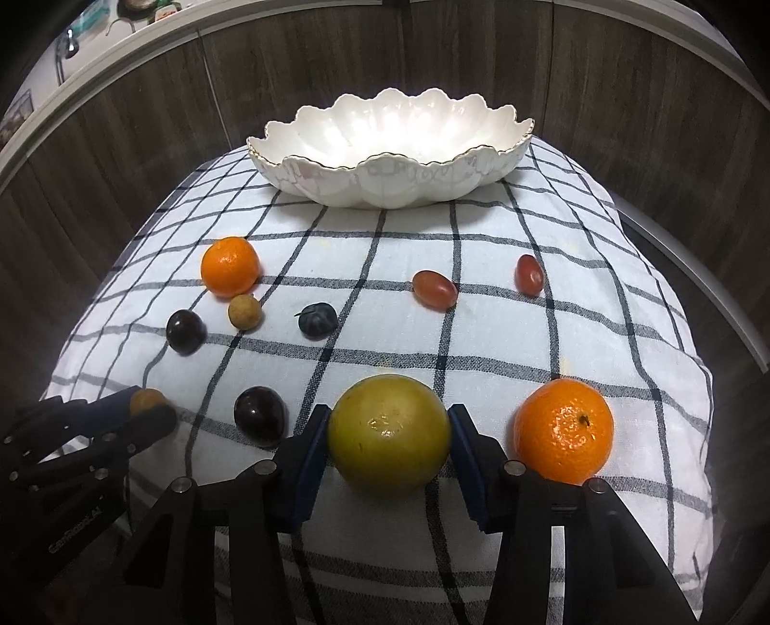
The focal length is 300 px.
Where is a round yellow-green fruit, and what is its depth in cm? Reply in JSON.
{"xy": [389, 432], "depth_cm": 9.0}
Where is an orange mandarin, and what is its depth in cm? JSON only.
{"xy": [564, 430], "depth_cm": 9.2}
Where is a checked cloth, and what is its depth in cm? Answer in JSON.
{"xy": [481, 336], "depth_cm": 15.7}
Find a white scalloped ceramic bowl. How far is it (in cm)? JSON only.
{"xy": [390, 158], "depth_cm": 15.4}
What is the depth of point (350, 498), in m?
0.113
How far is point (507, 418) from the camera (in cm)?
12.8
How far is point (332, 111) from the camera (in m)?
0.311
